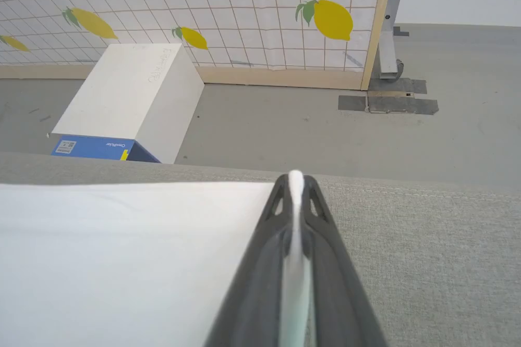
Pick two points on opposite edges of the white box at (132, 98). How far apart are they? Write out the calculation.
Physical size ≈ 27.6 cm
Endpoints: (90, 72), (185, 132)
Size in pixels = sqrt((185 - 90)^2 + (132 - 72)^2) = 112 px
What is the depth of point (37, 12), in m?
0.609
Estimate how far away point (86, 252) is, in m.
0.182
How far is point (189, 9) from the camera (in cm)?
55.4
